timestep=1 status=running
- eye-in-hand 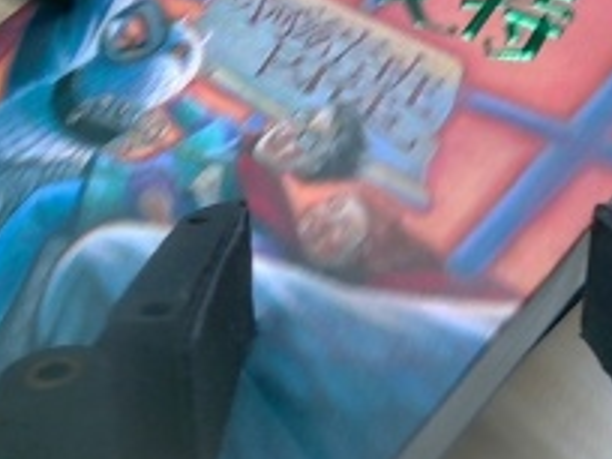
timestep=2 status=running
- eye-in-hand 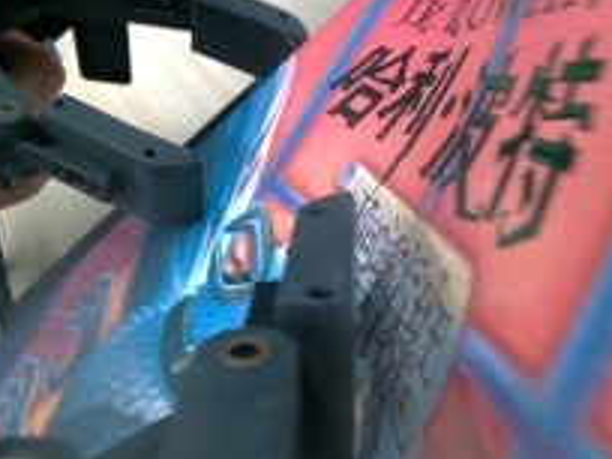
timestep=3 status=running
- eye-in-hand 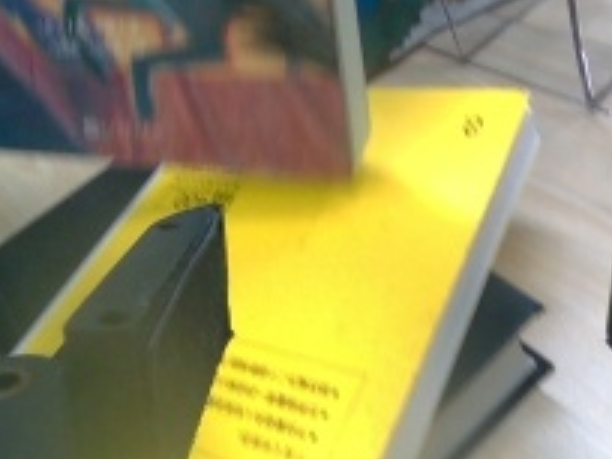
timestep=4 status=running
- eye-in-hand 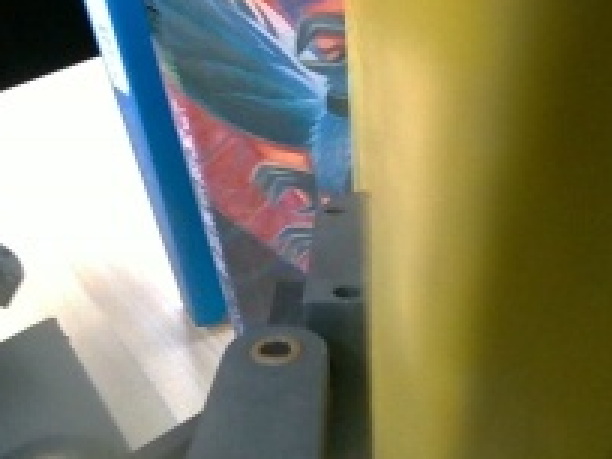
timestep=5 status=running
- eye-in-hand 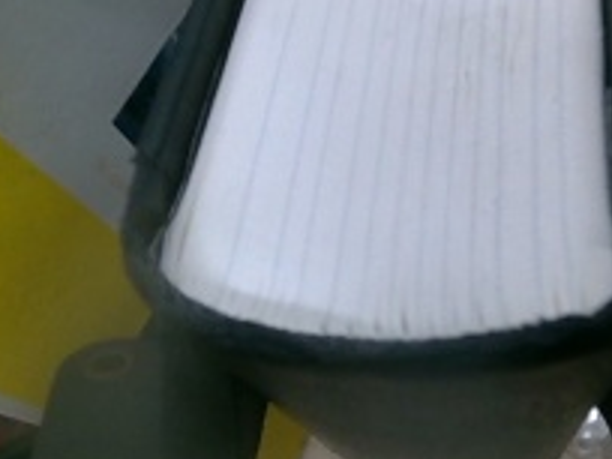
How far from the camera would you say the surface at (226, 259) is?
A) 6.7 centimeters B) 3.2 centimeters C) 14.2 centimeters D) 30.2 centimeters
A) 6.7 centimeters
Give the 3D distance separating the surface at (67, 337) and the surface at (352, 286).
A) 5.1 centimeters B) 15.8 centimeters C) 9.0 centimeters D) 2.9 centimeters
C) 9.0 centimeters
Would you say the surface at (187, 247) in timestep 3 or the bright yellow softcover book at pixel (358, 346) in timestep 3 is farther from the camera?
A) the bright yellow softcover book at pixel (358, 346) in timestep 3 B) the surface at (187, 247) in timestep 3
A) the bright yellow softcover book at pixel (358, 346) in timestep 3
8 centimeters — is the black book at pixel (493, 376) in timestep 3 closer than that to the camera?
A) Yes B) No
B) No
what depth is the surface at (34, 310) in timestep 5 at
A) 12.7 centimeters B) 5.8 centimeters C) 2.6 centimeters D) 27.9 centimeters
A) 12.7 centimeters
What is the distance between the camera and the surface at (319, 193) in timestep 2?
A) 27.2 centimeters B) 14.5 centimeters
B) 14.5 centimeters
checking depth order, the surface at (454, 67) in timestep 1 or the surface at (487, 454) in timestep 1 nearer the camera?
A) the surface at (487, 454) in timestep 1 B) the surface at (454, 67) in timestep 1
B) the surface at (454, 67) in timestep 1
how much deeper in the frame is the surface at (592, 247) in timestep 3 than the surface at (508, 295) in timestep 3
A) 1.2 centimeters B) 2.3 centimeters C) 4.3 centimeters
C) 4.3 centimeters
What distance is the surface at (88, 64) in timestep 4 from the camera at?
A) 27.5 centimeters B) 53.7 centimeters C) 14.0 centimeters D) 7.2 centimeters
B) 53.7 centimeters
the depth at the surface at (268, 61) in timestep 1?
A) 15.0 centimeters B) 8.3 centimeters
A) 15.0 centimeters
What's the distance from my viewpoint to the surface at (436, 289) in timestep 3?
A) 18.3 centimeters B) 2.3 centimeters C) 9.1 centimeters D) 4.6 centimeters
A) 18.3 centimeters
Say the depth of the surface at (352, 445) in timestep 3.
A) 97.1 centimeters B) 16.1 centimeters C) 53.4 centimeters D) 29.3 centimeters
B) 16.1 centimeters
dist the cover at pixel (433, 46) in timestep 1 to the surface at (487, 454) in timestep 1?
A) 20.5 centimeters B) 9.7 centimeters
B) 9.7 centimeters
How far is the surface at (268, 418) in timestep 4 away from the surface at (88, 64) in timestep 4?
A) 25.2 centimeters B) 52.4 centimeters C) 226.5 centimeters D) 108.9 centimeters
B) 52.4 centimeters
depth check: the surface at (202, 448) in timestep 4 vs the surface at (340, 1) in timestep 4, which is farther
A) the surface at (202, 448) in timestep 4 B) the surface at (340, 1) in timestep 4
B) the surface at (340, 1) in timestep 4
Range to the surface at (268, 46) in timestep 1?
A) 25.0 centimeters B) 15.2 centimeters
B) 15.2 centimeters
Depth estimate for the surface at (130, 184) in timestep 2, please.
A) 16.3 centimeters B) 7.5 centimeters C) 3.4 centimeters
A) 16.3 centimeters
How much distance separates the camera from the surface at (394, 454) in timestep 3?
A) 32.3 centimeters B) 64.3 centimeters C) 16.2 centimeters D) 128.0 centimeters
C) 16.2 centimeters
